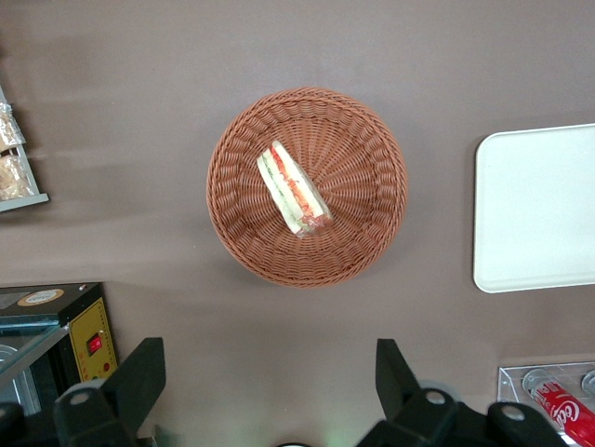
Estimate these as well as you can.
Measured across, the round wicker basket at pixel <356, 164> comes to 0.29 metres.
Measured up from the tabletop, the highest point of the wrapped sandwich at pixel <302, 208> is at 0.13 metres.
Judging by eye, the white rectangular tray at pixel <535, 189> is 0.58 metres from the camera.
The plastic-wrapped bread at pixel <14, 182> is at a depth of 0.56 metres.
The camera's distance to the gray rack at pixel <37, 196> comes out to 0.57 metres.
